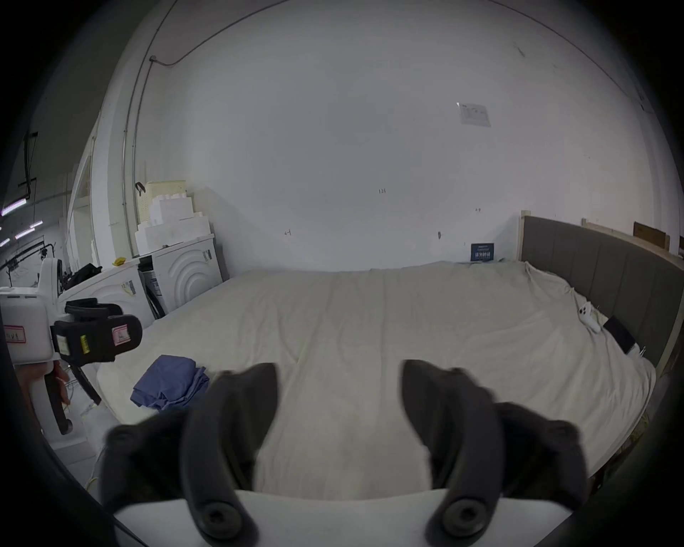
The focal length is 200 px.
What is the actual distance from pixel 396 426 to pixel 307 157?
53.82 inches

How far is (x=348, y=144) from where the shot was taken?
107.7cm

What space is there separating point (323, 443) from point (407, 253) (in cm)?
113.1

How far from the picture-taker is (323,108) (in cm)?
101.4

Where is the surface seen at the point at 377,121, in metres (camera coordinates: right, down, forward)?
(0.212, -0.929, 0.999)

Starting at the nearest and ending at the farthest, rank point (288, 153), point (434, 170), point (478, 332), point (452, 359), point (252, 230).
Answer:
point (452, 359)
point (478, 332)
point (434, 170)
point (288, 153)
point (252, 230)

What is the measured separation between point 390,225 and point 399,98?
2.770 ft

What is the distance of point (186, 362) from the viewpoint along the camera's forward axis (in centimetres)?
41.2

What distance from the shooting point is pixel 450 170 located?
1.02 metres

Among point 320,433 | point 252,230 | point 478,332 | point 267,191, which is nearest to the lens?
point 320,433

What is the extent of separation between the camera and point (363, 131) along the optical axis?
1035 millimetres

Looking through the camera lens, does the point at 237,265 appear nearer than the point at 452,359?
No

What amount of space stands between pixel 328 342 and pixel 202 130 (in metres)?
1.93

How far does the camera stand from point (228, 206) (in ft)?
4.44

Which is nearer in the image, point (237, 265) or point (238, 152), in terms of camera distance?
point (238, 152)

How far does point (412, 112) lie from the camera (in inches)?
36.95

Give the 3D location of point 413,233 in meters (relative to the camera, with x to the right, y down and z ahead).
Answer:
(0.438, -0.248, 1.184)

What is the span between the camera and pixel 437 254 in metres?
1.19

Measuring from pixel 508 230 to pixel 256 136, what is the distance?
6.068 ft

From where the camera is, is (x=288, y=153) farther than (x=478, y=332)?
Yes

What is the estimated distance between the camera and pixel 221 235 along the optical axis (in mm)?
1444

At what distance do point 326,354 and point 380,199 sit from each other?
96.0 centimetres

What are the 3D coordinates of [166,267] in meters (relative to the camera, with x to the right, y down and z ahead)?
(-1.043, -0.040, 0.913)
